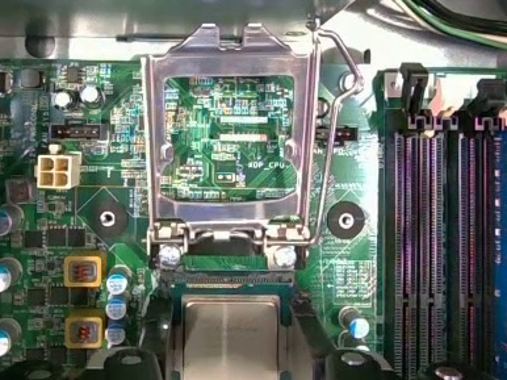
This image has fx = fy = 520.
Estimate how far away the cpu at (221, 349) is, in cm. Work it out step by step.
Real span ≈ 2.8 cm
Opposite edges: (183, 349), (279, 349)
Apparent span = 279 - 183 = 96 px
Depth = focal length × real span / apparent span = 520 × 2.8 / 96 = 15.2 cm
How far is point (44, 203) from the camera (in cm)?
16.2
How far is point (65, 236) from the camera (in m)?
0.161
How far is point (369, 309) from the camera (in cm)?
16.4
